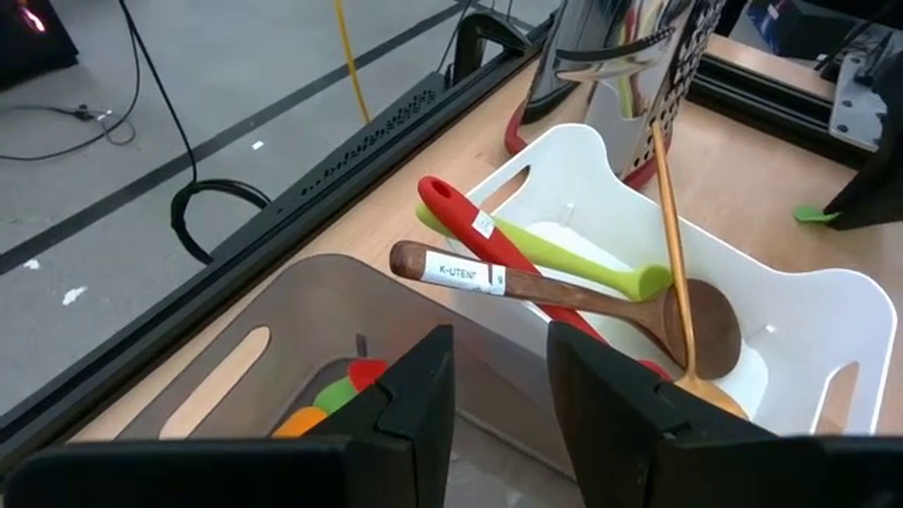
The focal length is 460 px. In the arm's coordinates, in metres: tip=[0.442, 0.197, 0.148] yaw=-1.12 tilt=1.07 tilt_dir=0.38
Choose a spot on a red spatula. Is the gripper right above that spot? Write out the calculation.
Red spatula: pixel (462, 218)
Where the gripper would land: (441, 498)
Offset right in the image: about -0.003 m
Offset up in the image: about 0.081 m
Image right, in the arm's axes = (cos(yaw), sin(yaw)) = (cos(-1.12), sin(-1.12)) = (0.436, -0.900)
Image up, in the arm's axes = (-sin(yaw), cos(yaw)) = (0.900, 0.436)
Move = offset right * image right + offset up * image up = -0.003 * (0.436, -0.900) + 0.081 * (0.900, 0.436) = (0.072, 0.038) m
New position = tip + move = (0.442, 0.197) + (0.072, 0.038) = (0.514, 0.235) m
Distance to move = sqrt(0.072^2 + 0.038^2) = 0.081 m
Lined up (within 0.02 m)? 0.081 >= 0.02, so no
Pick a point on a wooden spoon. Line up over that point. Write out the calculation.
Wooden spoon: pixel (653, 315)
Where the gripper would land: (441, 498)
Offset right in the image: about 0.108 m
Offset up in the image: about 0.081 m
Image right, in the arm's axes = (cos(yaw), sin(yaw)) = (cos(-1.12), sin(-1.12)) = (0.436, -0.900)
Image up, in the arm's axes = (-sin(yaw), cos(yaw)) = (0.900, 0.436)
Move = offset right * image right + offset up * image up = 0.108 * (0.436, -0.900) + 0.081 * (0.900, 0.436) = (0.120, -0.062) m
New position = tip + move = (0.442, 0.197) + (0.120, -0.062) = (0.562, 0.135) m
Distance to move = sqrt(0.120^2 + (-0.062)^2) = 0.135 m
Lined up before the move (within 0.02 m)? 0.135 >= 0.02, so no
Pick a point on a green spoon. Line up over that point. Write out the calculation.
Green spoon: pixel (641, 282)
Where the gripper would land: (441, 498)
Offset right in the image: about 0.108 m
Offset up in the image: about 0.103 m
Image right, in the arm's axes = (cos(yaw), sin(yaw)) = (cos(-1.12), sin(-1.12)) = (0.436, -0.900)
Image up, in the arm's axes = (-sin(yaw), cos(yaw)) = (0.900, 0.436)
Move = offset right * image right + offset up * image up = 0.108 * (0.436, -0.900) + 0.103 * (0.900, 0.436) = (0.140, -0.052) m
New position = tip + move = (0.442, 0.197) + (0.140, -0.052) = (0.582, 0.145) m
Distance to move = sqrt(0.140^2 + (-0.052)^2) = 0.149 m
Lined up before the move (within 0.02 m)? 0.149 >= 0.02, so no
